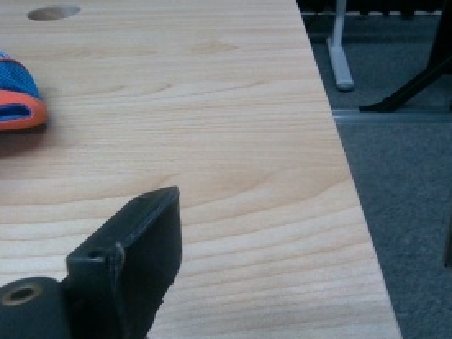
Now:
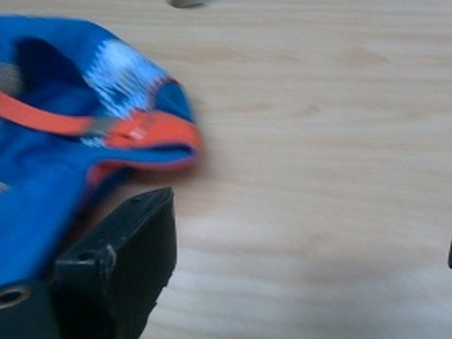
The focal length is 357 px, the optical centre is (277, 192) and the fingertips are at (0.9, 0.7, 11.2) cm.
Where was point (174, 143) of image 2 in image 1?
[9, 107]
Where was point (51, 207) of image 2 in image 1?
out of view
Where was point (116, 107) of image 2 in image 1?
out of view
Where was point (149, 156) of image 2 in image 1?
out of view
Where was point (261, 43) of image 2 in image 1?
[121, 42]
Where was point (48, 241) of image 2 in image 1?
out of view
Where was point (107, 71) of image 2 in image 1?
out of view
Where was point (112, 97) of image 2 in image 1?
out of view
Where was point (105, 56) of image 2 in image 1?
out of view
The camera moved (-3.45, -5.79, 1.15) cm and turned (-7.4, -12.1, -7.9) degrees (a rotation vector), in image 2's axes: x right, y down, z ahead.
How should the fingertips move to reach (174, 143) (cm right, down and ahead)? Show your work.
Match in image 1: (9, 107)
Lens distortion: small
With the camera's turn undone = (9, 107) rotated by (7.4, 12.1, 7.9) degrees = (119, 41)
Shift in y = 41 - 143 = -102 px
Pixels from centre = 41 - 192 = -151 px
Depth = (focal length * move down - pixels from centre * move ahead) / shift = (357 * (-5.79) - (-151) * 1.15) / (-102) = (-2067.03 - (-173.65)) / (-102) = -1893.38 / (-102) = 18.6 cm
Right of the camera = (x - centre x) * depth / focal length = (174 - 277) * 18.6 / 357 = -5.4 cm
Down from the camera = (y - centre y) * depth / focal length = (143 - 192) * 18.6 / 357 = -2.6 cm
From the fingertips = (right, down, depth) - fingertips = (-5.4, -2.6, 18.6) - (0.9, 0.7, 11.2) = (-6.3, -3.3, 7.4) cm
Between the fingers? no
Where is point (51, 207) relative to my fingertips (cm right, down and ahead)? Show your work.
Match in image 1: out of view, so can't triangulate
Estimated depth ≈ 18.0 cm
Right of the camera = (x - centre x) * depth / focal length = (51 - 277) * 18.0 / 357 = -11.4 cm
Down from the camera = (y - centre y) * depth / focal length = (207 - 192) * 18.0 / 357 = 0.8 cm
From the fingertips = (right, down, depth) - fingertips = (-11.4, 0.8, 18.0) - (0.9, 0.7, 11.2) = (-12.3, 0.1, 6.8) cm
Between the fingers? no
